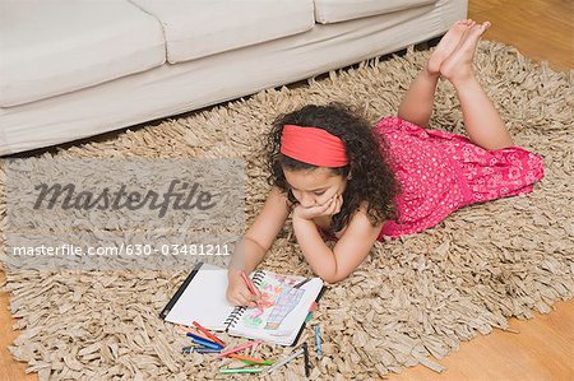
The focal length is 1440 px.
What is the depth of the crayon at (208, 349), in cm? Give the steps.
Opposite edges: (192, 349), (221, 351)
True span ~ 7.4 cm
Apparent span = sqrt((221 - 192)**2 + (351 - 349)**2) = 29 px
Distance from the camera = focal length * true span / apparent span = 1440 * 7.4 / 29 = 367.4 cm
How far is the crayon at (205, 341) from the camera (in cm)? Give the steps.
Opposite edges: (186, 334), (223, 349)
True span ~ 10.2 cm
Apparent span = sqrt((223 - 186)**2 + (349 - 334)**2) = 40 px
Distance from the camera = focal length * true span / apparent span = 1440 * 10.2 / 40 = 367.2 cm
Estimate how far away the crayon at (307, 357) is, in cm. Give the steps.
Opposite edges: (306, 342), (308, 377)
True span ~ 9.1 cm
Apparent span = sqrt((308 - 306)**2 + (377 - 342)**2) = 35 px
Distance from the camera = focal length * true span / apparent span = 1440 * 9.1 / 35 = 374.4 cm
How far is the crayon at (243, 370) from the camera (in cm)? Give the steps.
Opposite edges: (219, 371), (263, 370)
True span ~ 11.0 cm
Apparent span = sqrt((263 - 219)**2 + (371 - 370)**2) = 44 px
Distance from the camera = focal length * true span / apparent span = 1440 * 11.0 / 44 = 360.0 cm
